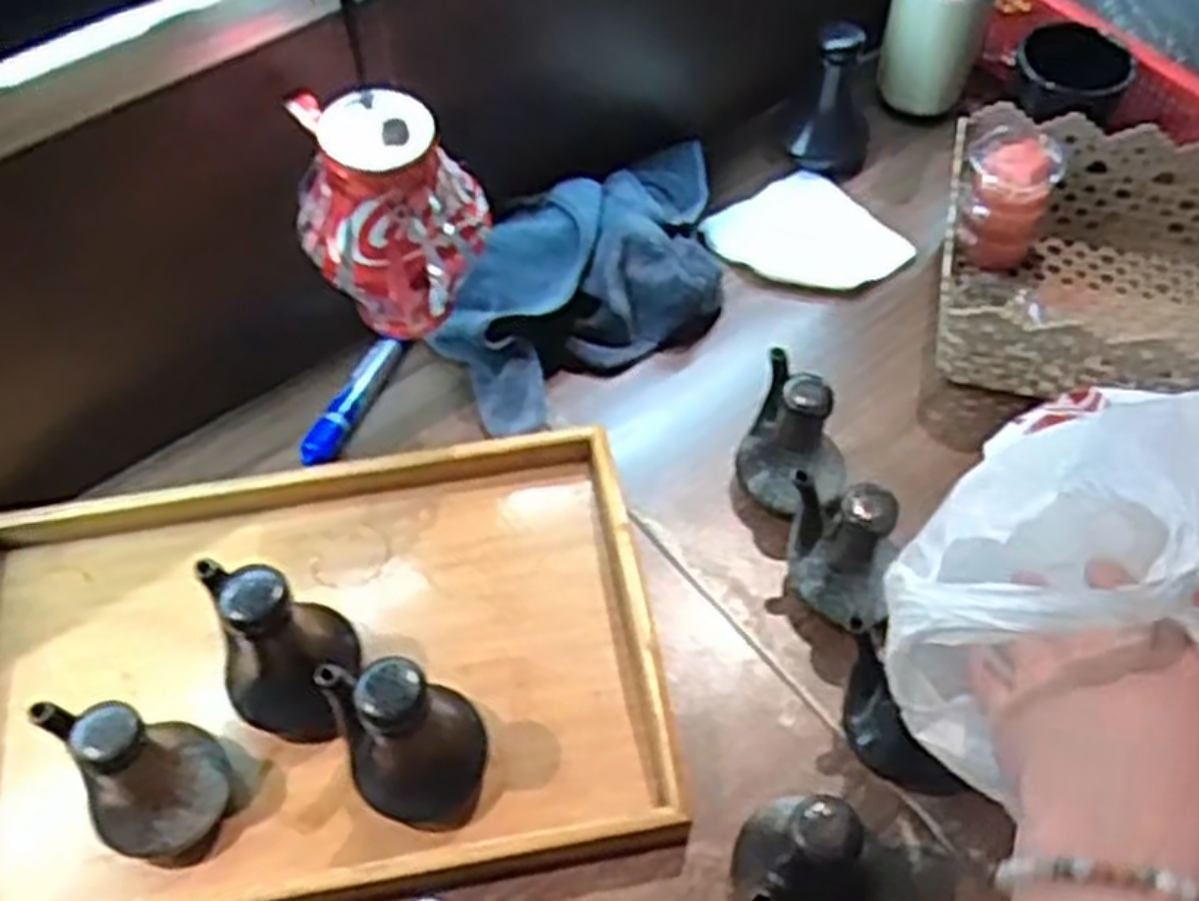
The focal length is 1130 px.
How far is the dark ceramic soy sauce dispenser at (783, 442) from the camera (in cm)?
68.1
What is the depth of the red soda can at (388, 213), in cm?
60.2
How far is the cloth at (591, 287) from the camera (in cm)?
76.7
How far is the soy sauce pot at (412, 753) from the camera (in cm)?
56.8
